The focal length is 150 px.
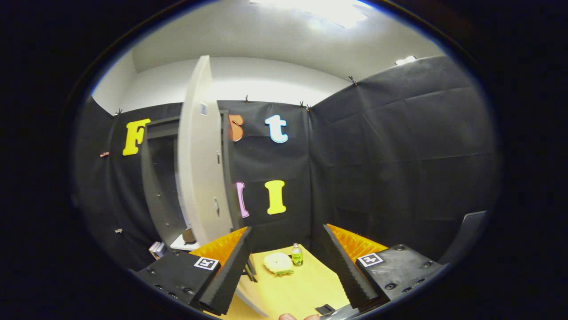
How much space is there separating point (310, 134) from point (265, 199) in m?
0.76

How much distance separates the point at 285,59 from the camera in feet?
4.50

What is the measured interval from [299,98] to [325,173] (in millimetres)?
917

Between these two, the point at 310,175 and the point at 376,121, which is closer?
the point at 376,121

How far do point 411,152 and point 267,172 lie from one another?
96.9 cm

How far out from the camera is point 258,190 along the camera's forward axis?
106.8cm

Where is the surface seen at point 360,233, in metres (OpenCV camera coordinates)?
(0.483, 0.511, 0.782)

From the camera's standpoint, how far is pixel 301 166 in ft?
4.07

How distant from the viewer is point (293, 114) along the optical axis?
127.7 centimetres

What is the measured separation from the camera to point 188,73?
86.1 centimetres

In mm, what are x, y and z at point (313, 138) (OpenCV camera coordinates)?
(237, -274, 1256)

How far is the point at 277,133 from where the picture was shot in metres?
1.17

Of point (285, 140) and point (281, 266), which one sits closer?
point (281, 266)

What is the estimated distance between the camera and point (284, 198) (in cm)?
115.3

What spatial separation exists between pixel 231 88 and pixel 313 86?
0.94 meters

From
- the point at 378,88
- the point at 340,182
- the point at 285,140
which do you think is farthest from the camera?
the point at 285,140

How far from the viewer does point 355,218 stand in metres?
0.84
